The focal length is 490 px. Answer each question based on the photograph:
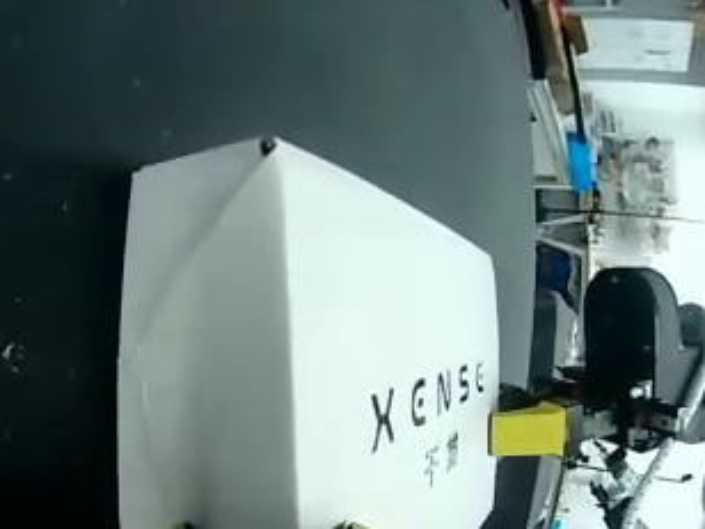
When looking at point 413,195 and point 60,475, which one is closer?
point 60,475

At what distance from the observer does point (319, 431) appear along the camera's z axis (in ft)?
0.335

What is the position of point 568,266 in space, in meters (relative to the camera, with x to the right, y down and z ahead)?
(1.881, -0.055, 3.917)

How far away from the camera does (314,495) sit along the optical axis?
0.098 m

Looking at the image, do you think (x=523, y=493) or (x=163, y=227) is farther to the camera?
(x=523, y=493)

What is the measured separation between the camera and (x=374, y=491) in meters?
0.124

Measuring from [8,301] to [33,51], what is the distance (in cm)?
6.2

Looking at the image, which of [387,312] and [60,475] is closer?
[60,475]

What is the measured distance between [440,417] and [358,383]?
2.77 inches

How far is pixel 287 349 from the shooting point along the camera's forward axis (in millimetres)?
96

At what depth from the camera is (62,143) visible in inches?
3.92

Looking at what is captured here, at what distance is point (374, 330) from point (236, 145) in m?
0.061

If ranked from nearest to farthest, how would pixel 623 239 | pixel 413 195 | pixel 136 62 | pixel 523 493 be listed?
1. pixel 136 62
2. pixel 413 195
3. pixel 523 493
4. pixel 623 239

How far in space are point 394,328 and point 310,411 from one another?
0.050m

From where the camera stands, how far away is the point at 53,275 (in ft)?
0.317

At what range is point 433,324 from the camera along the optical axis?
6.80 inches

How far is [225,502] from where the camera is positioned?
9.6cm

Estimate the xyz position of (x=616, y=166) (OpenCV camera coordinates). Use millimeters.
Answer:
(2572, -1059, 4140)

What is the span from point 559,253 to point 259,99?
166.06 inches

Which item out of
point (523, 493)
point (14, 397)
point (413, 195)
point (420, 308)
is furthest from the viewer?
point (523, 493)

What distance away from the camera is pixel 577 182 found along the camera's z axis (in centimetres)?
192.7

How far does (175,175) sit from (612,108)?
16.460 feet

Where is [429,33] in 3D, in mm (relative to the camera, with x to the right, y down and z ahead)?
(62, -173, 328)
